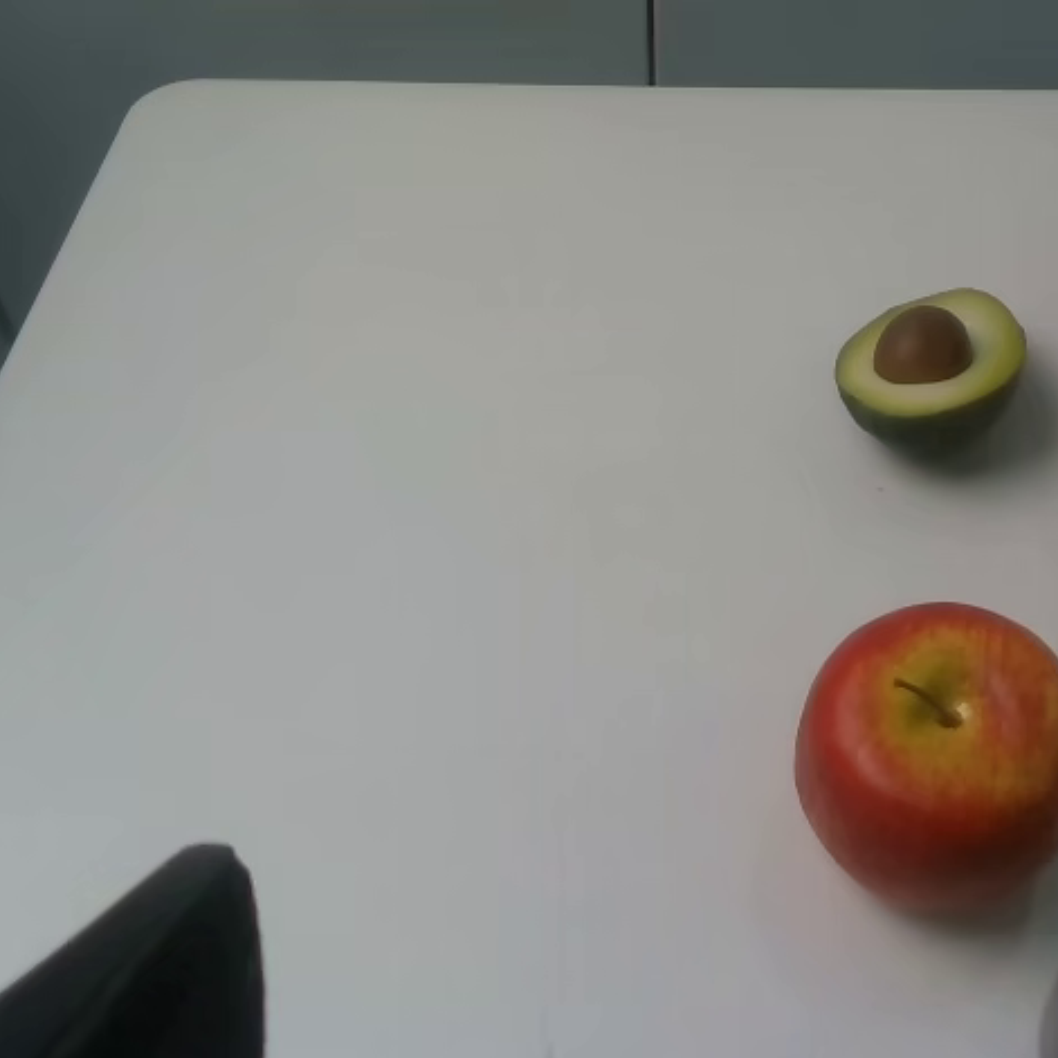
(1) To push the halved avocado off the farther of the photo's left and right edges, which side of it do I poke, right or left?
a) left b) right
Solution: b
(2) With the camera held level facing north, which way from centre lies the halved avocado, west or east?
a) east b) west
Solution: a
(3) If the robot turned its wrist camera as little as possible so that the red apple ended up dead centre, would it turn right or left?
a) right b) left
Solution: a
